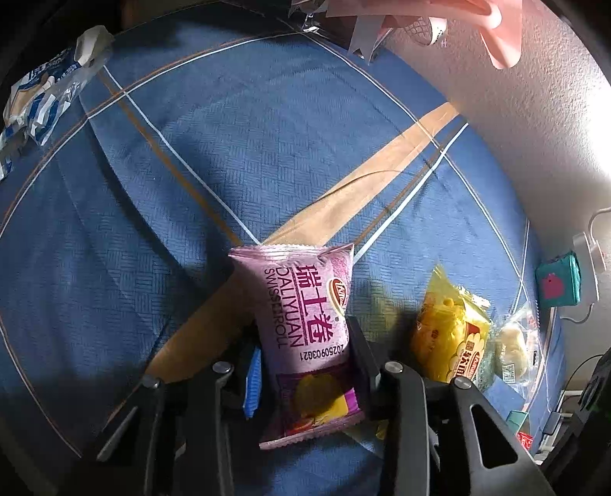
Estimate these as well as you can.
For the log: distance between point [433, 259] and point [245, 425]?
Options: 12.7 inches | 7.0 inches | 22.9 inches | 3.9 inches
7.0 inches
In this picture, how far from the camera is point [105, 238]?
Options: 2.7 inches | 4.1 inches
4.1 inches
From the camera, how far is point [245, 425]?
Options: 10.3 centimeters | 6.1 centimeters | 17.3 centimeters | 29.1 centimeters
10.3 centimeters
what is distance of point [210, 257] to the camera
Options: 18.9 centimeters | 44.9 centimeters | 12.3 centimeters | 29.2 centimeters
12.3 centimeters
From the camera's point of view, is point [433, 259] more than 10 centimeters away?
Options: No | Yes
Yes
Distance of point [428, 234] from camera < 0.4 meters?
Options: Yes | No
Yes
